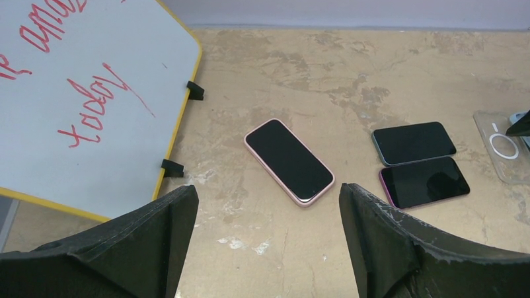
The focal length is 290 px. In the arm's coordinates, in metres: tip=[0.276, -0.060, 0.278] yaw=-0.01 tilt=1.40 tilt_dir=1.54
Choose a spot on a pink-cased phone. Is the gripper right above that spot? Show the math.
Pink-cased phone: at (304, 203)
Going straight down, the gripper lands at: (256, 269)
Offset right in the picture ≈ 0.064 m
Offset up in the picture ≈ 0.088 m
Picture right, in the arm's axes = (cos(yaw), sin(yaw)) = (cos(-0.01), sin(-0.01)) = (1.000, -0.010)
Picture up, in the arm's axes = (-sin(yaw), cos(yaw)) = (0.010, 1.000)
Move = offset right × picture right + offset up × picture up = 0.064 × (1.000, -0.010) + 0.088 × (0.010, 1.000) = (0.065, 0.087) m
Goal = tip + move = (0.276, -0.060) + (0.065, 0.087) = (0.341, 0.027) m
Length of the move = √(0.065² + 0.087²) = 0.109 m
Lined up (within 0.02 m)? 0.109 ≥ 0.02, so no
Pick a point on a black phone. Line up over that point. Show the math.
Black phone: at (421, 182)
Going straight down, the gripper lands at: (256, 269)
Offset right in the picture ≈ 0.258 m
Offset up in the picture ≈ 0.132 m
Picture right, in the arm's axes = (cos(yaw), sin(yaw)) = (cos(-0.01), sin(-0.01)) = (1.000, -0.010)
Picture up, in the arm's axes = (-sin(yaw), cos(yaw)) = (0.010, 1.000)
Move = offset right × picture right + offset up × picture up = 0.258 × (1.000, -0.010) + 0.132 × (0.010, 1.000) = (0.259, 0.129) m
Goal = tip + move = (0.276, -0.060) + (0.259, 0.129) = (0.535, 0.069) m
Length of the move = √(0.259² + 0.129²) = 0.289 m
Already lined up (within 0.02 m)? 0.289 ≥ 0.02, so no
